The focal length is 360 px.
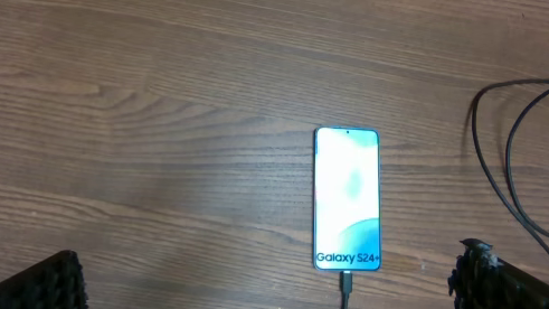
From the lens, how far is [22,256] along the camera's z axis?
35.3 cm

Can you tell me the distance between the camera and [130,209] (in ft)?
1.234

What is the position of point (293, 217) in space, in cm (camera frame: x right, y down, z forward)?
(2.0, 6.9, 40.5)

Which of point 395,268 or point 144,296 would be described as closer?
point 144,296

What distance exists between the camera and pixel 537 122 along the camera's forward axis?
1.555 ft

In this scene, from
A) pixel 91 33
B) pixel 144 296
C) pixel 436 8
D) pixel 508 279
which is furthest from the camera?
pixel 436 8

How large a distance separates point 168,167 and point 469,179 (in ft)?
1.160

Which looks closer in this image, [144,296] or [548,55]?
[144,296]

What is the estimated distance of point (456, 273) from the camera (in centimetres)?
9.7

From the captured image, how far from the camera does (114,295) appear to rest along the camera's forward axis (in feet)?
1.193

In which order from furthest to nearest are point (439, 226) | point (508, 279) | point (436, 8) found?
point (436, 8), point (439, 226), point (508, 279)

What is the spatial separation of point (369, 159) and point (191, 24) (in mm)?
258

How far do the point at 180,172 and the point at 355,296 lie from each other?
232 mm

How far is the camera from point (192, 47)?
0.411 m

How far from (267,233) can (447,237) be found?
0.694 feet

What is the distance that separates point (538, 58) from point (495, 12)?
0.082 m

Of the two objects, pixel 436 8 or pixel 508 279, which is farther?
pixel 436 8

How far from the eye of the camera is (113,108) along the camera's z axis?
387 mm

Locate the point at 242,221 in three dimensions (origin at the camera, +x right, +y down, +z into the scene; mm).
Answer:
(-35, 72, 394)

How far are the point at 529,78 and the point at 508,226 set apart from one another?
194 mm

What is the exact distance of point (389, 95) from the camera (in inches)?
17.49

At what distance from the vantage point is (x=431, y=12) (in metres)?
0.470

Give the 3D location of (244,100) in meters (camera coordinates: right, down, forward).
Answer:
(-0.035, -0.062, 0.413)
